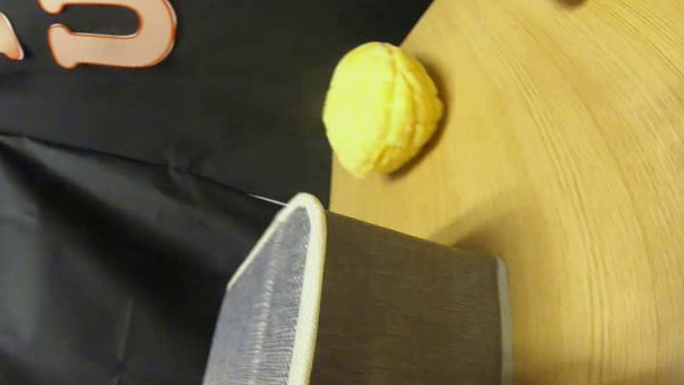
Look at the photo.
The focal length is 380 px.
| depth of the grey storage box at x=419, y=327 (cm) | 18.6 |
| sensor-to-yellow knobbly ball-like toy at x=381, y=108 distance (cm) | 38.3 |
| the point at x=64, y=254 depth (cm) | 71.4 |
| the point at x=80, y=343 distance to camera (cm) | 62.6 |
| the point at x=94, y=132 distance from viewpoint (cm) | 86.5 |
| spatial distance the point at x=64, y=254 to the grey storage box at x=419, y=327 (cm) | 87.9 |
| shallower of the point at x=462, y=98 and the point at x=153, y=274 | point at x=462, y=98 |
